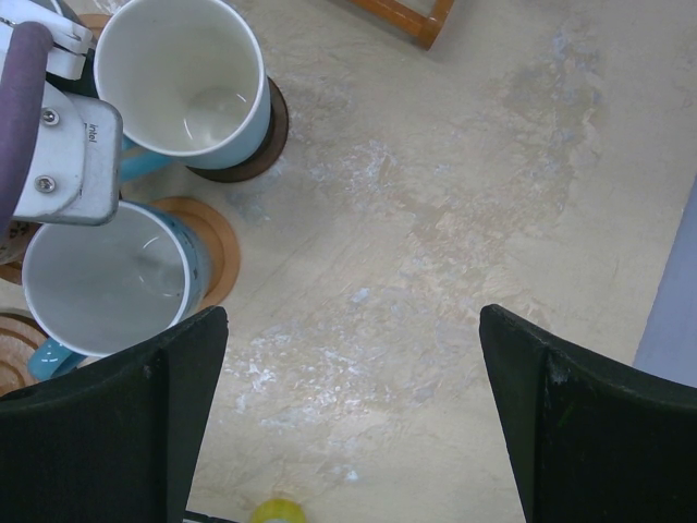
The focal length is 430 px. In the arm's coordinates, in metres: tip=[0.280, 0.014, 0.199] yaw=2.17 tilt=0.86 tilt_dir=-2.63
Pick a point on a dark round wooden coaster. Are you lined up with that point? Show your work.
Dark round wooden coaster: at (259, 162)
Going straight down, the gripper lands at: (331, 278)
Gap right in the picture: about -0.053 m
Gap up in the picture: about 0.088 m
Picture right, in the arm's axes = (cos(yaw), sin(yaw)) = (cos(2.17), sin(2.17)) = (-0.564, 0.826)
Picture up, in the arm's axes = (-sin(yaw), cos(yaw)) = (-0.826, -0.564)
Move = gap right * picture right + gap up * picture up = -0.053 * (-0.564, 0.826) + 0.088 * (-0.826, -0.564) = (-0.043, -0.093) m
Goal = tip + move = (0.280, 0.014) + (-0.043, -0.093) = (0.237, -0.079) m
Distance to move = sqrt((-0.043)^2 + (-0.093)^2) = 0.102 m
Lined up (within 0.02 m)? 0.102 >= 0.02, so no
